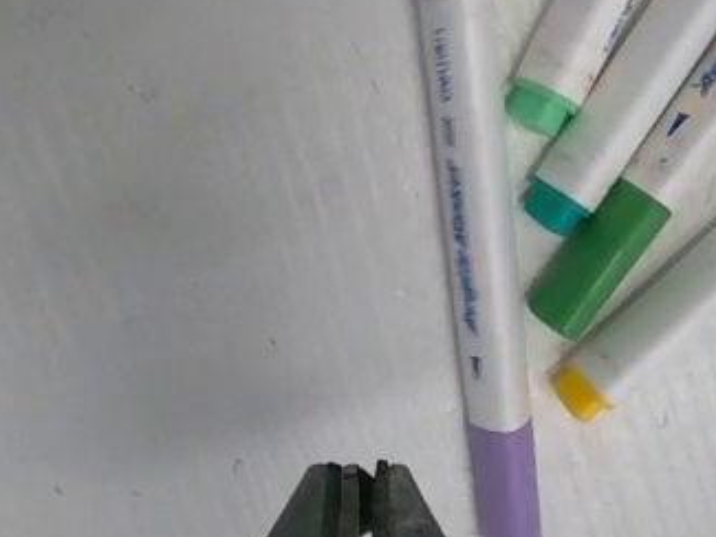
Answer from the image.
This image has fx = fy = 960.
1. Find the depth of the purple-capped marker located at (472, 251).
0.183 m.
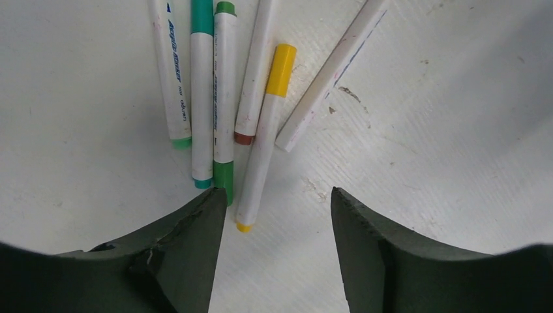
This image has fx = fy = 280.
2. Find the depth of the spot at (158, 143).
0.178 m.
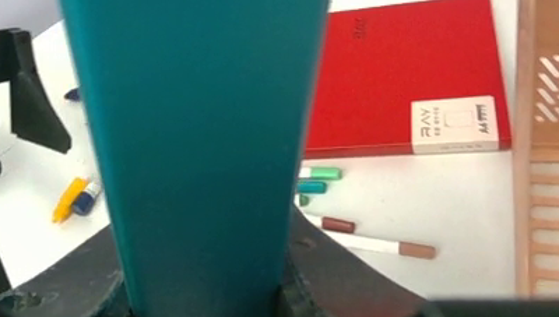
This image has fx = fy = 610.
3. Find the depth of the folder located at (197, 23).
0.050 m.
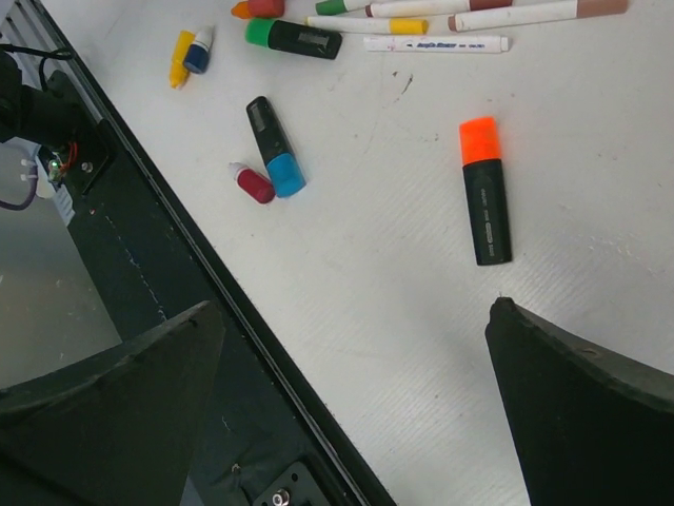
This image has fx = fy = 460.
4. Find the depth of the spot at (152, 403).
0.100 m.
